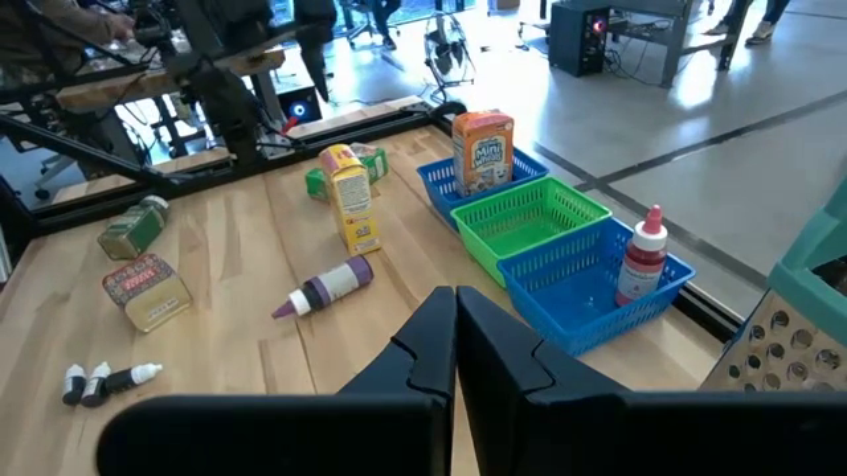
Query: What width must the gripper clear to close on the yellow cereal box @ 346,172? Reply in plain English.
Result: In reality, the yellow cereal box @ 346,172 is 4.7 cm wide.
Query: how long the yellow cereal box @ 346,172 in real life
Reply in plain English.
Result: Measured along its longest side, the yellow cereal box @ 346,172 is about 13.9 cm.
